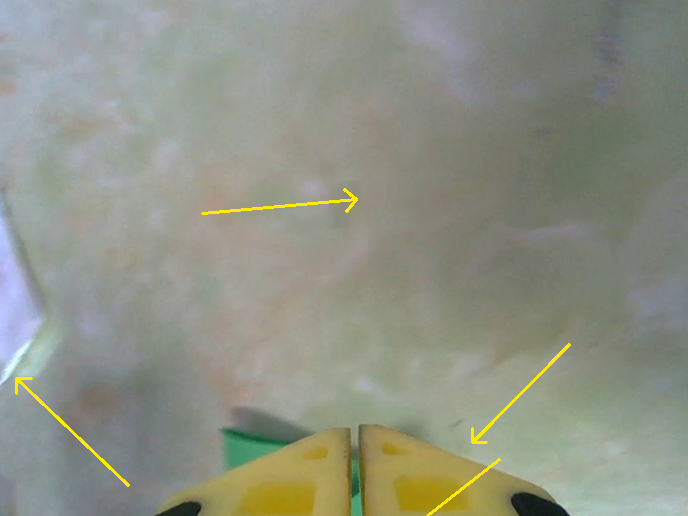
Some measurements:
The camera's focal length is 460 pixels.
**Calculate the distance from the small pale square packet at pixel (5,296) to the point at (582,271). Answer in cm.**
35.3 centimetres

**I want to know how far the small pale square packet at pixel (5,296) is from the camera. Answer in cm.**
31.1 centimetres

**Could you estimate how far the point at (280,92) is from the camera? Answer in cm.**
14.9 centimetres

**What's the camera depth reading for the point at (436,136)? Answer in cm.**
12.0 centimetres

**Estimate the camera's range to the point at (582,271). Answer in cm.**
10.3 centimetres

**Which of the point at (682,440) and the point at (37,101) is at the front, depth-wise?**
The point at (682,440)

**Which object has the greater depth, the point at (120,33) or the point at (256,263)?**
The point at (120,33)

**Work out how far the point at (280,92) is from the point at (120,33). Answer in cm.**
10.1 centimetres

